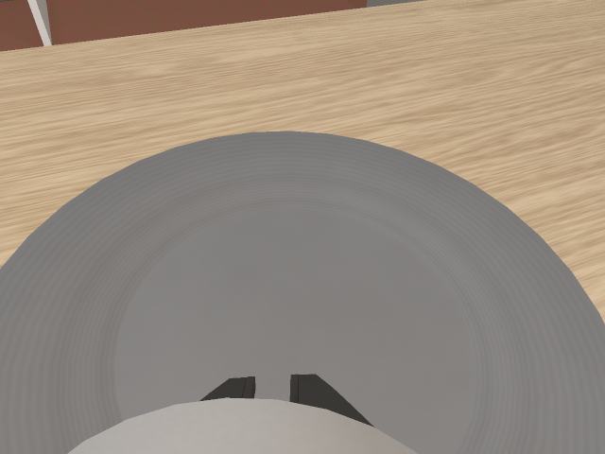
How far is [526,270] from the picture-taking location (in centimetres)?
21.7

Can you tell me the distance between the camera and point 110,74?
34.2 centimetres

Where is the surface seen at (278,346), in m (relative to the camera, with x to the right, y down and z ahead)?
(-0.010, 0.050, 0.193)

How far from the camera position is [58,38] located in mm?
2228

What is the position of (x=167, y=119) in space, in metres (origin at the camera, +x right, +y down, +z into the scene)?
(-0.089, -0.071, 0.306)

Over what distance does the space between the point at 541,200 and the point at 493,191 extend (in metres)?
0.03

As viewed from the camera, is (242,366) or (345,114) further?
(345,114)

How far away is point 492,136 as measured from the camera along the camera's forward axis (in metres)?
0.31

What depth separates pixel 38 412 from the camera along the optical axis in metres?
0.16

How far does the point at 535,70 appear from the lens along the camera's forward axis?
0.38 metres

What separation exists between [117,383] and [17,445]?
0.04m

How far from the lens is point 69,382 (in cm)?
17.3

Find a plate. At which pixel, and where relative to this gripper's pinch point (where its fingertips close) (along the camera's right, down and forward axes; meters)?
(299, 296), offset (0.007, -0.013, 0.077)

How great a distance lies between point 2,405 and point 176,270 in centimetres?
8.3

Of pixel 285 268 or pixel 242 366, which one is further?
pixel 285 268

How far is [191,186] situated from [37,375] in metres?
0.12

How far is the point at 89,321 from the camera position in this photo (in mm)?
192

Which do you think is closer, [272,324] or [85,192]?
[272,324]
